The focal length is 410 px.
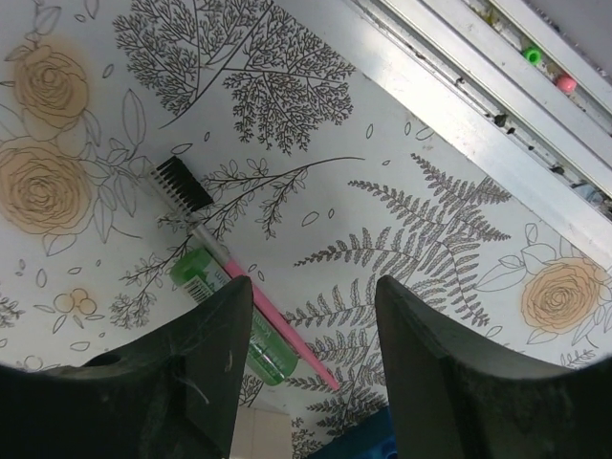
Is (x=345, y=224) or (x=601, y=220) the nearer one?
(x=345, y=224)

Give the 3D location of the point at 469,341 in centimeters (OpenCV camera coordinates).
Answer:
(3.4, 2.3, 8.4)

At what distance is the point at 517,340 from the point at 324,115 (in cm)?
14.8

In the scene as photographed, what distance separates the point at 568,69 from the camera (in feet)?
0.685

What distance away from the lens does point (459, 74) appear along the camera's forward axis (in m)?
0.184

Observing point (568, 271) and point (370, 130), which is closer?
point (370, 130)

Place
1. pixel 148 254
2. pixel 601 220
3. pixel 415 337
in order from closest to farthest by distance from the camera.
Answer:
pixel 415 337 < pixel 148 254 < pixel 601 220

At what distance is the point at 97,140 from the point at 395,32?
0.128 m

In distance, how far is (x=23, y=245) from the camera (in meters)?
0.174

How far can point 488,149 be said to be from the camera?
18.3 cm

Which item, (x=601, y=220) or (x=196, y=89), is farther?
(x=601, y=220)

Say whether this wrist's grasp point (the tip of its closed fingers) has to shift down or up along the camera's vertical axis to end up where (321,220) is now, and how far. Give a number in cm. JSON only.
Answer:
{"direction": "up", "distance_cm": 2.4}

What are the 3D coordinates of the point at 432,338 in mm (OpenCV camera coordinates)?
(27, 23, 86)

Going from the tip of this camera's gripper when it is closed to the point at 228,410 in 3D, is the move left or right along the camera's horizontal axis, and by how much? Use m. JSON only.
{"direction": "left", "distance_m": 0.024}

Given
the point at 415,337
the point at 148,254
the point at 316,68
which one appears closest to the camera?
the point at 415,337

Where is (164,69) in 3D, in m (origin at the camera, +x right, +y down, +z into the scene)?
(-0.052, -0.060, 0.155)

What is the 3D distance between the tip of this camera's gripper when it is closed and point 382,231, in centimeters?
4.9

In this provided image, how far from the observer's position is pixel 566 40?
203mm

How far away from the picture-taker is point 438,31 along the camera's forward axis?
17.3cm

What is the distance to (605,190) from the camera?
19.9cm

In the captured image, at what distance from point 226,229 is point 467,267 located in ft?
0.364

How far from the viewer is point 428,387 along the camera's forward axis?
7.9 cm

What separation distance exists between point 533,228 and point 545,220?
0.015 m

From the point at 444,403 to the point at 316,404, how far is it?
6.09 inches

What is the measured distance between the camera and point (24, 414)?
4.0 centimetres

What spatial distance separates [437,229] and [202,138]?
0.352 ft

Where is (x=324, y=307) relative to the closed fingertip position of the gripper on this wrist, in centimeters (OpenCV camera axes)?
(0.6, 1.6, 4.3)
